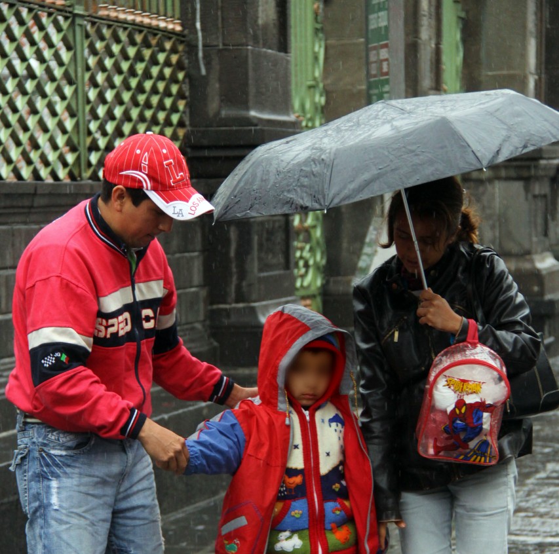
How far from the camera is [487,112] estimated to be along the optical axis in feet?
10.7

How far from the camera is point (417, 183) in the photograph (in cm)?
295

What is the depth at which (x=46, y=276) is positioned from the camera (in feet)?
10.3

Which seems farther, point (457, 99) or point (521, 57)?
point (521, 57)

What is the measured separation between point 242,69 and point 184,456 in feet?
14.2

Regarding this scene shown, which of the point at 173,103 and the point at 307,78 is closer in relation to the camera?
the point at 173,103

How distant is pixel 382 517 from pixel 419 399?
0.43 meters

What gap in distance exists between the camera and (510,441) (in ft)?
11.2

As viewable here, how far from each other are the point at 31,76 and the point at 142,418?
315 centimetres

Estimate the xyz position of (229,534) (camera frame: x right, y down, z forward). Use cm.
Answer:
(-17, 86, 344)

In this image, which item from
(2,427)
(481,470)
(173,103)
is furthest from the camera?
(173,103)

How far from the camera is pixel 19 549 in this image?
5.09 m

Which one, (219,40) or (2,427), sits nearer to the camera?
(2,427)

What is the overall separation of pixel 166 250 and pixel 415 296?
136 inches

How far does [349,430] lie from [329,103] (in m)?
7.02

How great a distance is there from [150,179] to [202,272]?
3.85 meters

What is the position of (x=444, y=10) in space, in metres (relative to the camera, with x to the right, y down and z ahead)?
(1.99, -3.22, 12.41)

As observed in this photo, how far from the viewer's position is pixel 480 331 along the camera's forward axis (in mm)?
3270

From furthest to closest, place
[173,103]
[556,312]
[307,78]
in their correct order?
[556,312]
[307,78]
[173,103]

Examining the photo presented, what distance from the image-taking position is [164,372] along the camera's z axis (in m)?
3.90

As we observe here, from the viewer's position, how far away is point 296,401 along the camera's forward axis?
3.60 metres

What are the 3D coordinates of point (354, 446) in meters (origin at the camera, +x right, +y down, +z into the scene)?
(0.26, 0.58, 3.54)

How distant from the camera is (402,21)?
7285mm
